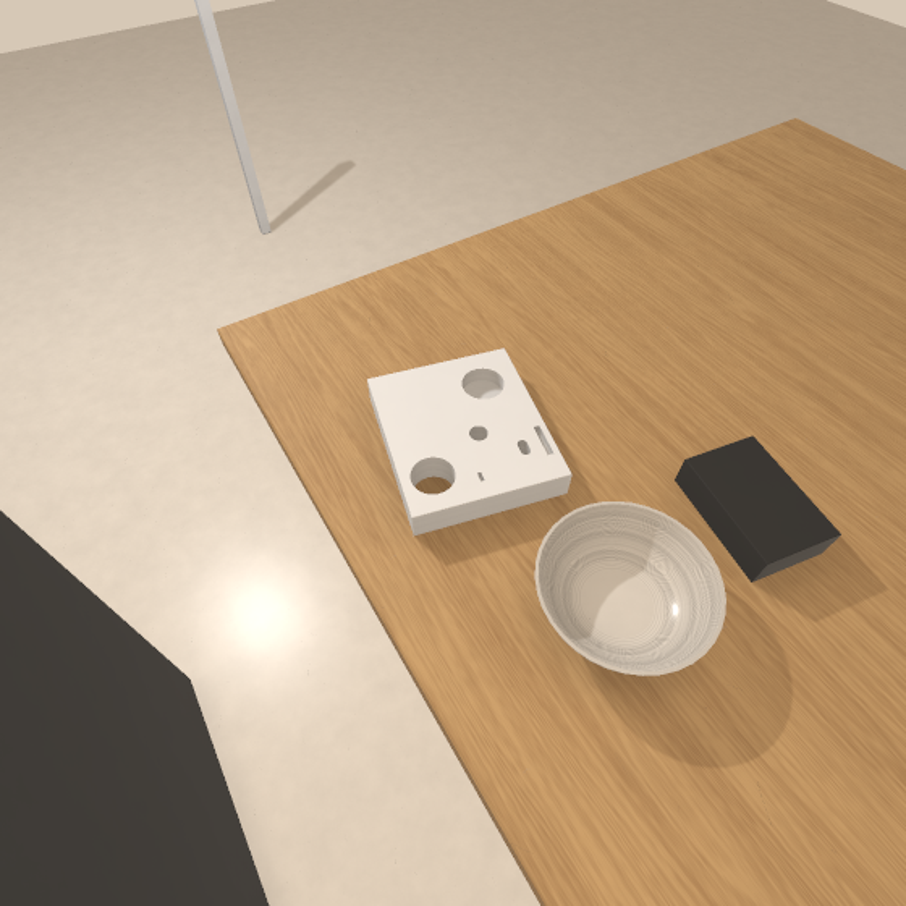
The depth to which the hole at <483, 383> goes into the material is 0.019 m.
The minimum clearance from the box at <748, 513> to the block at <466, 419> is 0.114 m.
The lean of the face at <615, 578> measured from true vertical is 90°.
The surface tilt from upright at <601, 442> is 90°.
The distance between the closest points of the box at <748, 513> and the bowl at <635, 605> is 0.049 m.
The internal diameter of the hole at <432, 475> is 0.045 m.
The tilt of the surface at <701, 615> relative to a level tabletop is 57°.
